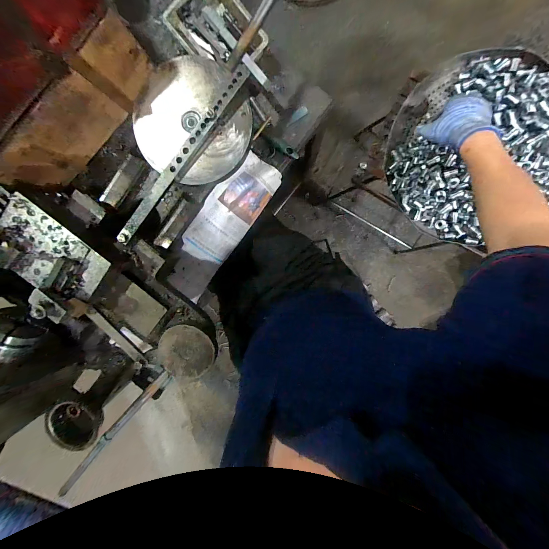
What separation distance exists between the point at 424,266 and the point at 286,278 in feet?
3.02

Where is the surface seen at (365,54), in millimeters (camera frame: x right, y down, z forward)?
(414, -995, 1138)

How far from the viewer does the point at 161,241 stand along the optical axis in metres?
0.46

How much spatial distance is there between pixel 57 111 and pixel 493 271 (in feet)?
2.26

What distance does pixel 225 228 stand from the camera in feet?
1.79

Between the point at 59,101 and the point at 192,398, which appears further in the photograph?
the point at 192,398

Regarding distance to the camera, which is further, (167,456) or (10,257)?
(167,456)

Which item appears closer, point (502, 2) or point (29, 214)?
point (29, 214)

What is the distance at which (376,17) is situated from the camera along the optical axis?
1.08 metres

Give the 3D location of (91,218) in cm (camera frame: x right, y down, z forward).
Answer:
(-31.5, -9.8, 43.6)

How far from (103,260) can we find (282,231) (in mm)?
362

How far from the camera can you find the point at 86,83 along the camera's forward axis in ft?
1.40

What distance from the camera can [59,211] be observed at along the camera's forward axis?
1.318 ft

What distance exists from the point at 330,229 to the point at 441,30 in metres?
0.99

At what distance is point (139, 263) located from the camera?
44.6 centimetres

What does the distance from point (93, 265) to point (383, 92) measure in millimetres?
1436

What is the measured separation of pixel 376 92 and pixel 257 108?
3.346ft

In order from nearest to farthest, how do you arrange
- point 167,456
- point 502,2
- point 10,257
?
point 10,257 → point 502,2 → point 167,456

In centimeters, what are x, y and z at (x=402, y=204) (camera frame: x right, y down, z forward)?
(29.2, -15.8, 57.4)

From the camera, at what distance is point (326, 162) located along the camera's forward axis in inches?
48.17

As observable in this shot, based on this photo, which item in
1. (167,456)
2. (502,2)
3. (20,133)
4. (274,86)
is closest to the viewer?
(20,133)

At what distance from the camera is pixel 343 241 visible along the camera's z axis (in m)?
1.24

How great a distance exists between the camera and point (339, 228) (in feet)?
4.09
